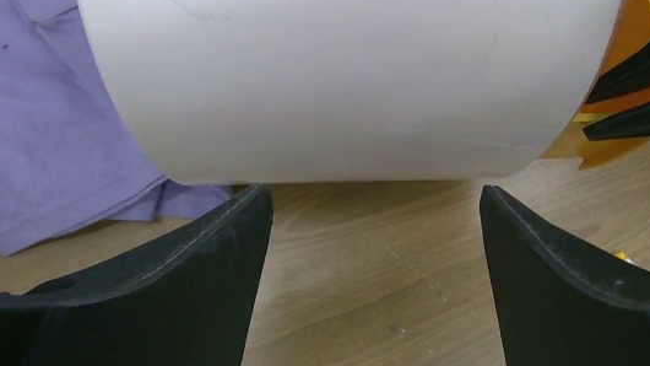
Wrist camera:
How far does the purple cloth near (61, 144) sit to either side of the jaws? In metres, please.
0.198 m to the left or so.
